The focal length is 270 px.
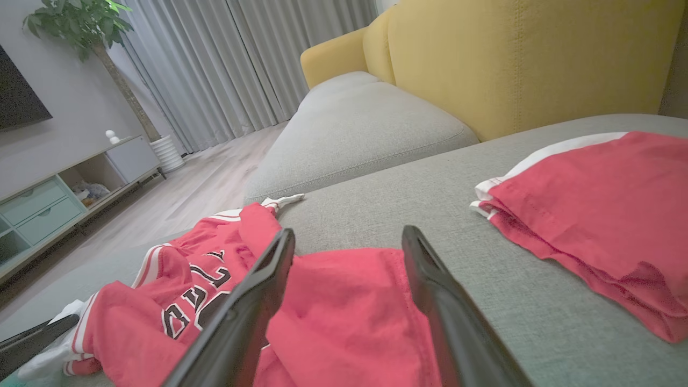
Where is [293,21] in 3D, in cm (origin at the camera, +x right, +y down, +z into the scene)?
(-57.7, -221.3, 298.6)

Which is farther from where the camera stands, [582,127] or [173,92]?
[173,92]

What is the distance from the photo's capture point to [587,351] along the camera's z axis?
0.13 meters

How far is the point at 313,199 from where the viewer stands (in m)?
0.37

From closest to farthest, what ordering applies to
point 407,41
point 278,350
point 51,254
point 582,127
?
point 278,350 → point 582,127 → point 407,41 → point 51,254

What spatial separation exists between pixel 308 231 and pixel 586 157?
25.3cm

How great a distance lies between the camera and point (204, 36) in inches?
118.61

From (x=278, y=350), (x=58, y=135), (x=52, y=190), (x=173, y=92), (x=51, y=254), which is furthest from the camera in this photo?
(x=173, y=92)

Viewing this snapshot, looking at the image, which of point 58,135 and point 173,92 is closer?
point 58,135

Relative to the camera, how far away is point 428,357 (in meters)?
0.14

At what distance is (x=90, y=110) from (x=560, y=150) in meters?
3.53

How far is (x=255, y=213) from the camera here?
0.27 m

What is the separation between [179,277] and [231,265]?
0.08 meters

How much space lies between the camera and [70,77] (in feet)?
7.52

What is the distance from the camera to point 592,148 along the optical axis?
0.695 ft

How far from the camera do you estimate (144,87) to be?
3.21 metres

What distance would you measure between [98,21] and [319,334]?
3.50m

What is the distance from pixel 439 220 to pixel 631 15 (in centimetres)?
49.2

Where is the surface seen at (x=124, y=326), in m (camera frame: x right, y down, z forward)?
(-0.177, 0.090, 0.207)

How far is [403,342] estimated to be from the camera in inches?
5.79

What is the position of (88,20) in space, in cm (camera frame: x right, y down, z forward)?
(-225.0, -171.6, 217.4)

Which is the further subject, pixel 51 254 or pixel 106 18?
pixel 106 18

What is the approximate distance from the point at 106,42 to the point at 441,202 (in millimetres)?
3622
